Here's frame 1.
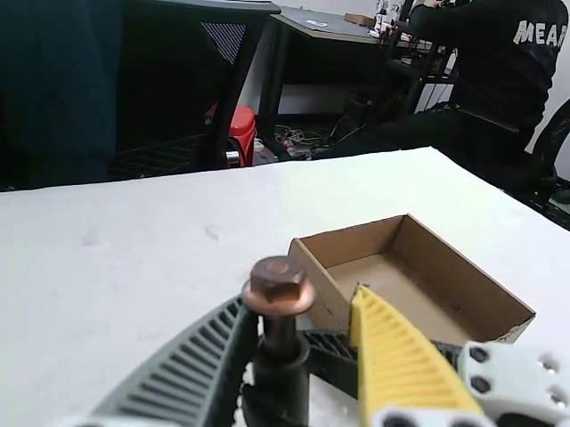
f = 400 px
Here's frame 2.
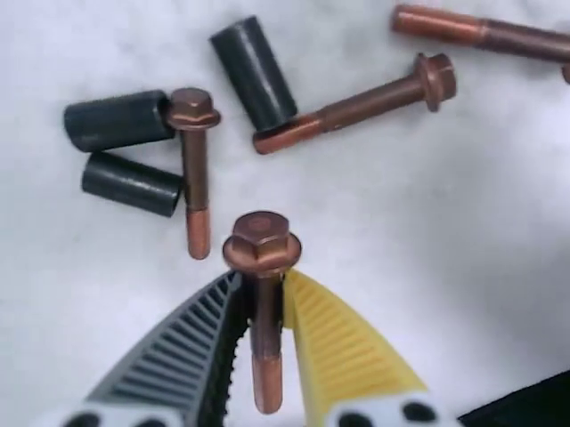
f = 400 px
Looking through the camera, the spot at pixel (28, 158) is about 165 mm away.
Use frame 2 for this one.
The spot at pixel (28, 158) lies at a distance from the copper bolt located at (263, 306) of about 120 mm.
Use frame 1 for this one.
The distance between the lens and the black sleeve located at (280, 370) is 130 mm.
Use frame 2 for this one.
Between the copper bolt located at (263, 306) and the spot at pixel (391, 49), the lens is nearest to the copper bolt located at (263, 306).
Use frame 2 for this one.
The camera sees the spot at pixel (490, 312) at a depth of 207 mm.
